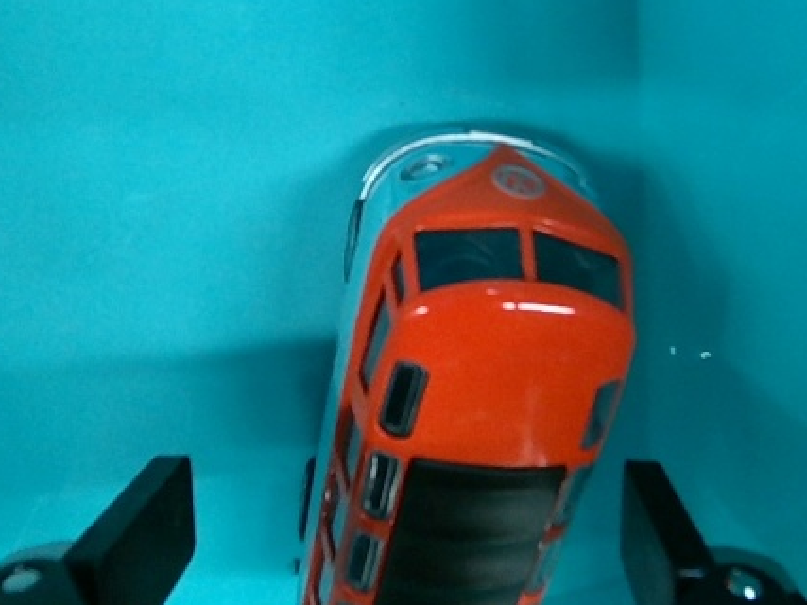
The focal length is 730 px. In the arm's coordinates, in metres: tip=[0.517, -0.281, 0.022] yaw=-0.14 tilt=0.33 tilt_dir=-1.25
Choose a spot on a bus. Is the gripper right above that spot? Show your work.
Bus: pixel (486, 397)
Going straight down, the gripper lands at: (413, 477)
Offset right in the image ≈ 0.010 m
Offset up in the image ≈ 0.046 m
Image right, in the arm's axes = (cos(yaw), sin(yaw)) = (cos(-0.14), sin(-0.14)) = (0.990, -0.140)
Image up, in the arm's axes = (-sin(yaw), cos(yaw)) = (0.140, 0.990)
Move = offset right × image right + offset up × image up = 0.010 × (0.990, -0.140) + 0.046 × (0.140, 0.990) = (0.016, 0.044) m
Goal = tip + move = (0.517, -0.281) + (0.016, 0.044) = (0.533, -0.237) m
Length of the move = √(0.016² + 0.044²) = 0.047 m
Lined up (within 0.02 m)? 0.047 ≥ 0.02, so no
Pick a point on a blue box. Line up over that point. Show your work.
Blue box: pixel (80, 133)
Going straight down, the gripper lands at: (413, 477)
Offset right in the image ≈ -0.062 m
Offset up in the image ≈ 0.078 m
Image right, in the arm's axes = (cos(yaw), sin(yaw)) = (cos(-0.14), sin(-0.14)) = (0.990, -0.140)
Image up, in the arm's axes = (-sin(yaw), cos(yaw)) = (0.140, 0.990)
Move = offset right × image right + offset up × image up = -0.062 × (0.990, -0.140) + 0.078 × (0.140, 0.990) = (-0.050, 0.086) m
Goal = tip + move = (0.517, -0.281) + (-0.050, 0.086) = (0.467, -0.195) m
Length of the move = √((-0.050)² + 0.086²) = 0.099 m
Already lined up (within 0.02 m)? 0.099 ≥ 0.02, so no
